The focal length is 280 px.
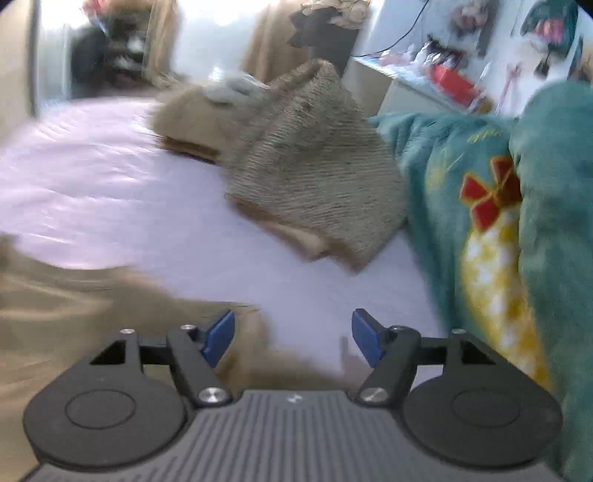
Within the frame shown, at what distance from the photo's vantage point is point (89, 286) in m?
0.182

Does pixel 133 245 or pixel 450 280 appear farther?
pixel 450 280

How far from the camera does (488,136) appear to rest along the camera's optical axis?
0.260 m

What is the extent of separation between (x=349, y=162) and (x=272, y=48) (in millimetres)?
2489

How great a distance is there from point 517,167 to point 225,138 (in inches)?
14.18

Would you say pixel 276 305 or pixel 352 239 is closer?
pixel 276 305

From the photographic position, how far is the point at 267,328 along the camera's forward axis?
21.8 centimetres

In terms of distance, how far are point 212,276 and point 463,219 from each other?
0.271 metres

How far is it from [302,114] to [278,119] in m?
0.039

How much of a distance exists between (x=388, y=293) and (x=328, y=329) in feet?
0.278

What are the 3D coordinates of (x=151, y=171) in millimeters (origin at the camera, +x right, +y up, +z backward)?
(-183, 101, -307)

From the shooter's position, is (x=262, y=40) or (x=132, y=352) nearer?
(x=132, y=352)

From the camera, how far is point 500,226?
0.214 meters

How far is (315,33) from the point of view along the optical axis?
141.2 cm

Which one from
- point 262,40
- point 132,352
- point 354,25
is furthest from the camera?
point 262,40

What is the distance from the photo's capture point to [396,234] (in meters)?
0.344

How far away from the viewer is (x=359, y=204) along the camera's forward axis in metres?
0.304

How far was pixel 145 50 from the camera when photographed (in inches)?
75.77

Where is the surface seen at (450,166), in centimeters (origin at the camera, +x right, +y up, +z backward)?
(19.9, 10.9, -30.4)

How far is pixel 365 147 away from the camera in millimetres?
320

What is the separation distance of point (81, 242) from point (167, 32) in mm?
2885

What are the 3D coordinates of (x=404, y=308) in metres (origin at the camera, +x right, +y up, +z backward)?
(0.112, -0.060, -0.266)

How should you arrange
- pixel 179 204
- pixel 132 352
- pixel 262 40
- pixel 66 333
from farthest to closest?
1. pixel 262 40
2. pixel 179 204
3. pixel 66 333
4. pixel 132 352
